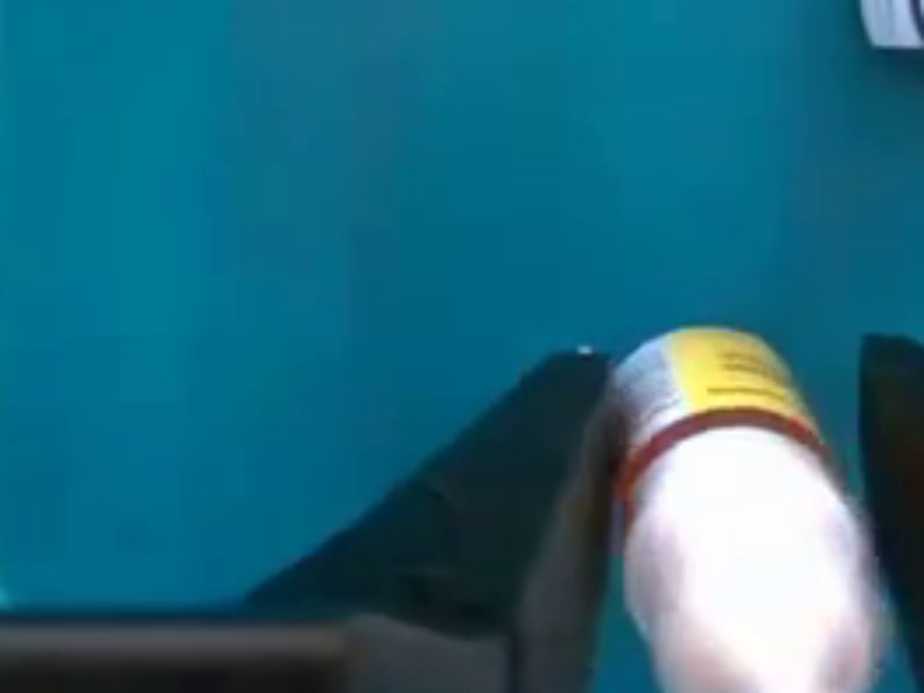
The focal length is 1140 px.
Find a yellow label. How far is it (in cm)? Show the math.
Position in the image: (736, 376)
Opposite edges: (669, 363), (797, 385)
Apparent span = √((797 − 669)² + (385 − 363)²) = 130 px
Real span ≈ 1.2 cm
Distance from the camera = focal length × real span ÷ apparent span = 1140 × 1.2 ÷ 130 = 10.5 cm
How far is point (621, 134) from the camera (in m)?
0.118
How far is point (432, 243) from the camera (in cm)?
12.0
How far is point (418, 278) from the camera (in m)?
0.120
